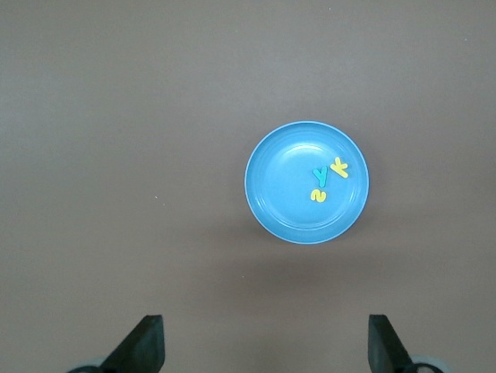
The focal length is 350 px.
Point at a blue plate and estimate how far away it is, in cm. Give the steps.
Position in the image: (305, 195)
Edges: (244, 182), (368, 182)
Size in pixels = 368 - 244 = 124 px
Real size ≈ 19.7 cm
Depth = focal length · real size / size in pixels = 350 · 19.7 / 124 = 55.6 cm
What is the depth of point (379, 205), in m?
0.579
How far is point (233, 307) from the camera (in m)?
0.615
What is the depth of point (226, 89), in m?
0.562
